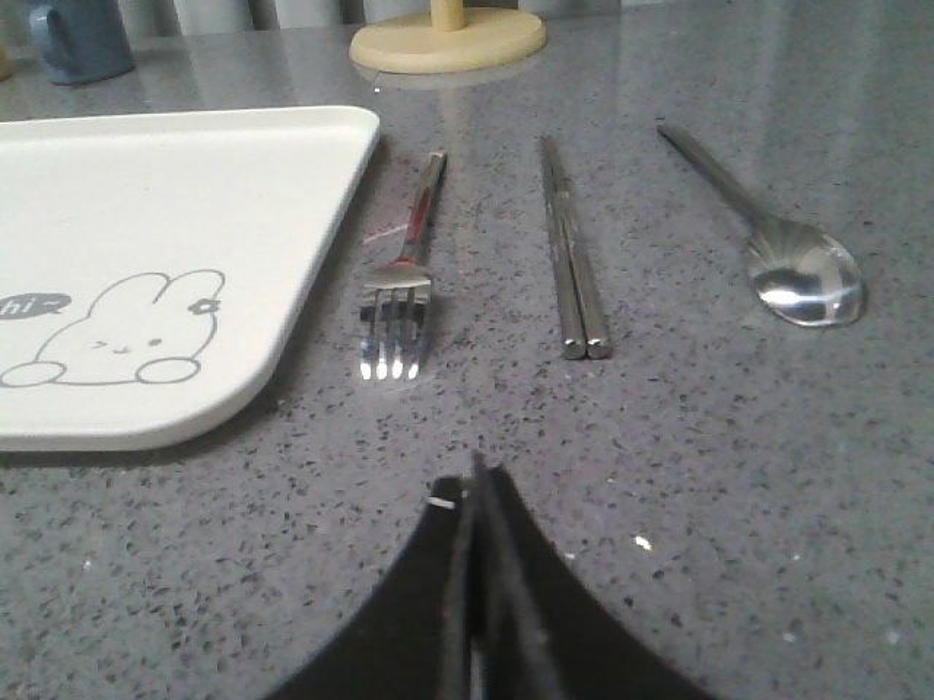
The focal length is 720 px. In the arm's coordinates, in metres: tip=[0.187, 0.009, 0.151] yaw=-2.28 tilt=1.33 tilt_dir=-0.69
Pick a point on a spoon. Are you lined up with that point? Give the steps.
Spoon: pixel (806, 276)
Going straight down, the gripper lands at: (507, 687)
Gap right in the picture ~ 0.109 m
Gap up in the picture ~ 0.133 m
Picture right, in the arm's axes = (cos(yaw), sin(yaw)) = (cos(-2.28), sin(-2.28)) = (-0.651, -0.759)
Picture up, in the arm's axes = (-sin(yaw), cos(yaw)) = (0.759, -0.651)
Move = gap right * picture right + gap up * picture up = 0.109 * (-0.651, -0.759) + 0.133 * (0.759, -0.651) = (0.030, -0.169) m
Target = tip + move = (0.187, 0.009) + (0.030, -0.169) = (0.217, -0.160) m
Length of the move = sqrt(0.030**2 + (-0.169)**2) = 0.172 m
Lined up (within 0.02 m)? 0.172 >= 0.02, so no
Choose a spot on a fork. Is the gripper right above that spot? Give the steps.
Fork: pixel (397, 288)
Going straight down, the gripper lands at: (507, 687)
Gap right in the picture ~ -0.028 m
Gap up in the picture ~ 0.134 m
Picture right, in the arm's axes = (cos(yaw), sin(yaw)) = (cos(-2.28), sin(-2.28)) = (-0.651, -0.759)
Picture up, in the arm's axes = (-sin(yaw), cos(yaw)) = (0.759, -0.651)
Move = gap right * picture right + gap up * picture up = -0.028 * (-0.651, -0.759) + 0.134 * (0.759, -0.651) = (0.120, -0.066) m
Target = tip + move = (0.187, 0.009) + (0.120, -0.066) = (0.307, -0.057) m
Length of the move = sqrt(0.120**2 + (-0.066)**2) = 0.137 m
Lined up (within 0.02 m)? 0.137 >= 0.02, so no
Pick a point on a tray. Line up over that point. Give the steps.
Tray: pixel (167, 239)
Going straight down, the gripper lands at: (507, 687)
Gap right in the picture ~ -0.134 m
Gap up in the picture ~ 0.202 m
Picture right, in the arm's axes = (cos(yaw), sin(yaw)) = (cos(-2.28), sin(-2.28)) = (-0.651, -0.759)
Picture up, in the arm's axes = (-sin(yaw), cos(yaw)) = (0.759, -0.651)
Move = gap right * picture right + gap up * picture up = -0.134 * (-0.651, -0.759) + 0.202 * (0.759, -0.651) = (0.241, -0.030) m
Target = tip + move = (0.187, 0.009) + (0.241, -0.030) = (0.428, -0.021) m
Length of the move = sqrt(0.241**2 + (-0.030)**2) = 0.243 m
Lined up to begin with (within 0.02 m)? 0.243 >= 0.02, so no
